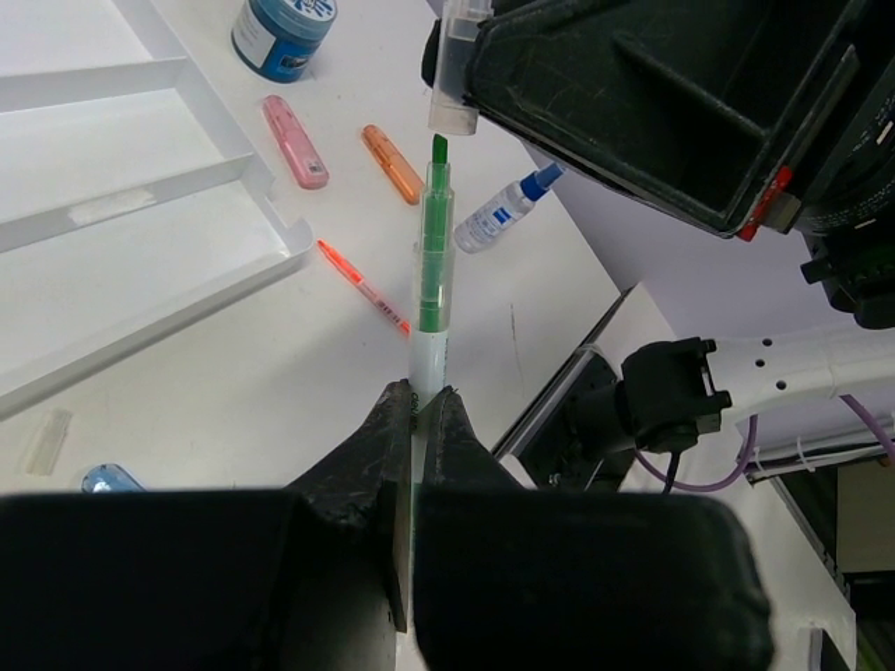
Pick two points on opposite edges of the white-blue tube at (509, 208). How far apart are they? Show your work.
Physical span ≈ 3.2 cm
Opposite edges: (497, 193), (519, 220)
Apparent span = √((519 - 497)² + (220 - 193)²) = 35 px
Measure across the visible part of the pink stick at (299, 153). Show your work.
Physical span ≈ 8.7 cm
Opposite edges: (269, 97), (318, 189)
Apparent span = √((318 - 269)² + (189 - 97)²) = 104 px
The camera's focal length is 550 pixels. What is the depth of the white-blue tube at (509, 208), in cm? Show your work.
Depth = focal length × physical span / apparent span = 550 × 3.2 / 35 = 50.3 cm
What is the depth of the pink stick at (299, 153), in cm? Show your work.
Depth = focal length × physical span / apparent span = 550 × 8.7 / 104 = 46.0 cm
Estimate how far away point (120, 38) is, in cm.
38.7
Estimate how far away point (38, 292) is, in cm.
29.8
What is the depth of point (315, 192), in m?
0.455
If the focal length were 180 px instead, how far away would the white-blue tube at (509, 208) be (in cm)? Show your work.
Depth = focal length × physical span / apparent span = 180 × 3.2 / 35 = 16.5 cm
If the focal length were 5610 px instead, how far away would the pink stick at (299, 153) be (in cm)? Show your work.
Depth = focal length × physical span / apparent span = 5610 × 8.7 / 104 = 469.3 cm
